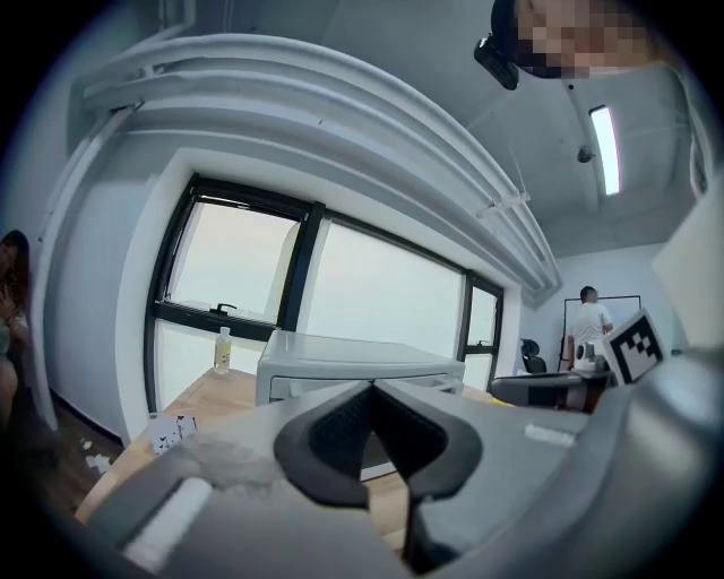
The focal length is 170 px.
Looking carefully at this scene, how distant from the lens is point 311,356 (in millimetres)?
245

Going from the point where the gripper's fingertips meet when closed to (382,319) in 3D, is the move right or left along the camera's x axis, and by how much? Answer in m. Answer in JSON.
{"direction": "right", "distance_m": 0.131}

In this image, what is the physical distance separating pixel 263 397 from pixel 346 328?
39.23 inches

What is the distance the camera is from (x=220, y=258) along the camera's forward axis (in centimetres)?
86.7

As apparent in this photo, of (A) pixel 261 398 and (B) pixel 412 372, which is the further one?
(B) pixel 412 372

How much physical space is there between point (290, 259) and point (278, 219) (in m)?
0.29

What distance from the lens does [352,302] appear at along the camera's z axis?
1200 millimetres

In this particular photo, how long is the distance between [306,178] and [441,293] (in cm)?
147.6

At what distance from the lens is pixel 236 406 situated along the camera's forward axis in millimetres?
386

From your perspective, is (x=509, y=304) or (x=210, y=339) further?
(x=509, y=304)

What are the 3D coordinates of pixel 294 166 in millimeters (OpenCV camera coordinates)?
(-381, -679, 764)

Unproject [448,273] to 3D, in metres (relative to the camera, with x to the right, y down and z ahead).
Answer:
(0.866, -0.191, 1.652)

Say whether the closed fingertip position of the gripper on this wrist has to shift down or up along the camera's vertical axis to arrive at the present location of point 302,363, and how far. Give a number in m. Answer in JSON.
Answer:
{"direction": "down", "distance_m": 0.042}

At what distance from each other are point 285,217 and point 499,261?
6.900ft

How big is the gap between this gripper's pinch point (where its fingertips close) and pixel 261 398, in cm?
17.5

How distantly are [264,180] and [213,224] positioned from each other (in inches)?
17.16

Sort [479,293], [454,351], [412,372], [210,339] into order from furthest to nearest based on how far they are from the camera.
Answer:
[479,293] > [454,351] > [210,339] > [412,372]

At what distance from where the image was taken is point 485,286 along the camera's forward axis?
1.85 metres

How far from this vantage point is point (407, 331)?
4.512 ft

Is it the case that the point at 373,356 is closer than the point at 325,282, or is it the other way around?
the point at 373,356

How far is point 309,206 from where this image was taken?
1.06 metres

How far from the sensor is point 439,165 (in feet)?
2.65

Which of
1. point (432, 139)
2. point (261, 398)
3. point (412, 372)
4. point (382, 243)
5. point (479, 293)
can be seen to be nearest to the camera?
point (261, 398)

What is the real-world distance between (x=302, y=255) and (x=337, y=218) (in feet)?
1.28

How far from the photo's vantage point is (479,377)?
1.77 metres

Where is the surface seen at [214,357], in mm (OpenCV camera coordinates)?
(-624, 276, 543)

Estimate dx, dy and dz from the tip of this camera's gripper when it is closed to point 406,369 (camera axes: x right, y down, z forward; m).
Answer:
(0.064, 0.081, 0.165)
